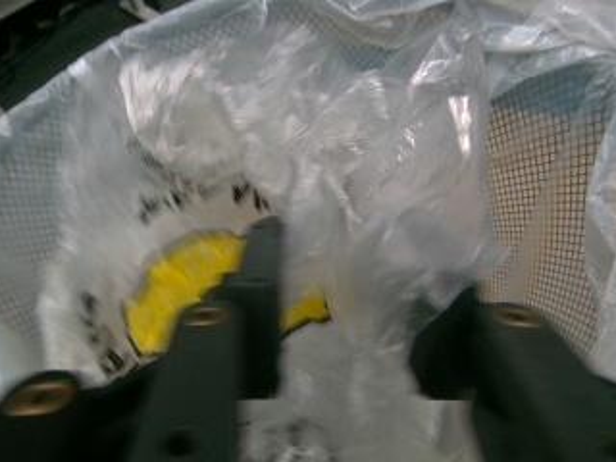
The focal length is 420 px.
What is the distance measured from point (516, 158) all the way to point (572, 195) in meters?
0.032

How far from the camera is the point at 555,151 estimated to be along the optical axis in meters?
0.153

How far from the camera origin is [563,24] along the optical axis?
13.9 cm

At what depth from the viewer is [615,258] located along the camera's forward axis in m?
0.121

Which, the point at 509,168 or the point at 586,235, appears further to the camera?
the point at 509,168

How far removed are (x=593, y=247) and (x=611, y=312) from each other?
2.4 cm

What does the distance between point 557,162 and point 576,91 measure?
0.082ft

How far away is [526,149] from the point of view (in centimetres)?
16.5

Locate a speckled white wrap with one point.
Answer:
(85, 239)

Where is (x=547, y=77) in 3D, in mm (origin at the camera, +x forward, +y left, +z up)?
(146, -84, 53)

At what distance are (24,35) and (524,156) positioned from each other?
85.80 inches

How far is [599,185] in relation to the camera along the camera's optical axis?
0.129 metres

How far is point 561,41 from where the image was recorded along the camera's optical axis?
0.459 feet

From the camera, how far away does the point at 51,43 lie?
69.72 inches

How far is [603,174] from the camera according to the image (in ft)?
0.421

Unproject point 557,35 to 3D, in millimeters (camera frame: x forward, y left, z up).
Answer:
(140, -83, 65)
